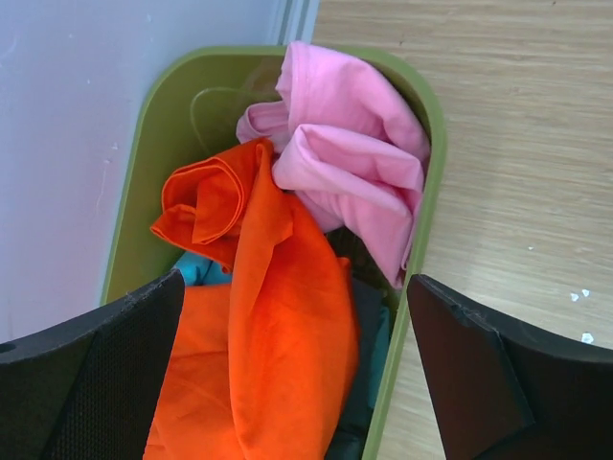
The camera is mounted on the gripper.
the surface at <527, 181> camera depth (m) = 0.375
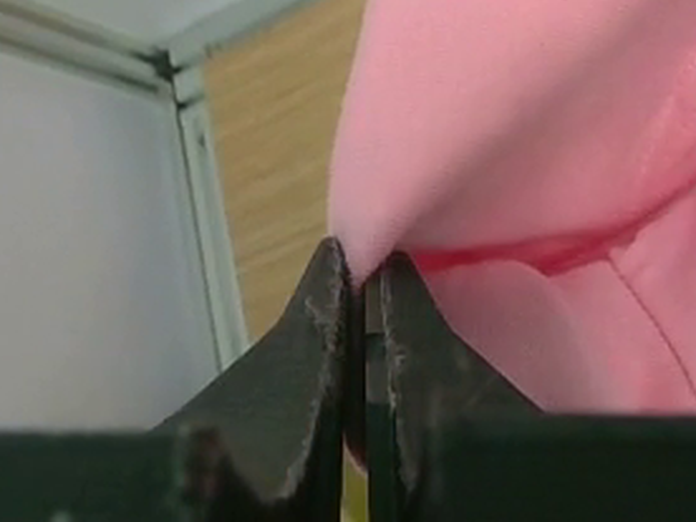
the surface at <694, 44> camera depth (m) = 0.159
